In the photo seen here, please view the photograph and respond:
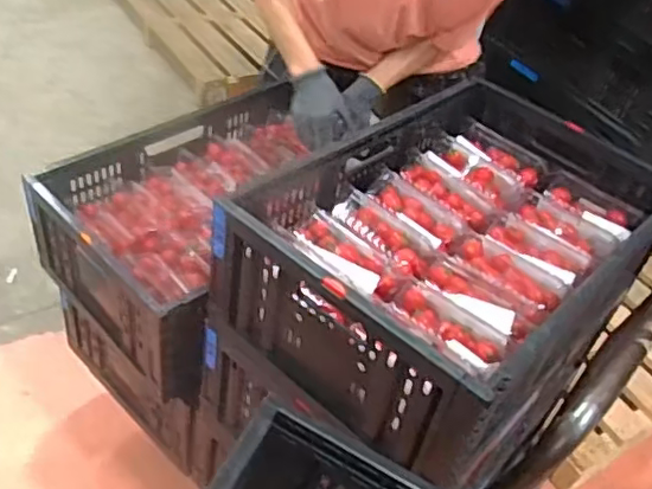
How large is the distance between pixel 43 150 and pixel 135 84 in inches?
18.95

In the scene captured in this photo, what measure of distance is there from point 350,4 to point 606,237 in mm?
618

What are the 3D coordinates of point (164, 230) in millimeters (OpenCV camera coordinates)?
(-290, -26, 1234)

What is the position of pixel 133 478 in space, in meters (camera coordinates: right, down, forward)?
(-0.402, 0.488, 1.465)

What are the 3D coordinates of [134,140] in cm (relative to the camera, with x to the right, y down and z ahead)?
(-37.4, -20.4, 133.6)

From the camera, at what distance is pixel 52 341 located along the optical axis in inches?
66.63

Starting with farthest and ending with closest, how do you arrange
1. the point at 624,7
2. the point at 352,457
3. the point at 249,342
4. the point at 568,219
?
the point at 624,7 > the point at 568,219 > the point at 249,342 > the point at 352,457

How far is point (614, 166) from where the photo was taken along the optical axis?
3.707ft

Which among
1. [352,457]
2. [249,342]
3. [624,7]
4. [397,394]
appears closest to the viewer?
[352,457]

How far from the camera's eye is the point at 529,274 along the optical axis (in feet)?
3.137

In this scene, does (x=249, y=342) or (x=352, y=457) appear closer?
(x=352, y=457)

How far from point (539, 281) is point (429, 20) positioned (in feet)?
2.013

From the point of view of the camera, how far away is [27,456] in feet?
4.905

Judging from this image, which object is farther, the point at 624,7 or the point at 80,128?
the point at 80,128

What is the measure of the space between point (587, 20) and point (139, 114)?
1554mm

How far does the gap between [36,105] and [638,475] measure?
2.243 m

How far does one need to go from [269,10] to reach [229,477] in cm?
93.8

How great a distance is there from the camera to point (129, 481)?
1.464 m

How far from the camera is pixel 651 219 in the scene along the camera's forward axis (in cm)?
101.5

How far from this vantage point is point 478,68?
1.552 meters

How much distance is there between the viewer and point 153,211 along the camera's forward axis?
1.258m

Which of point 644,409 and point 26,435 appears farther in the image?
point 644,409

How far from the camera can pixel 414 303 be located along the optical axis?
0.890 m
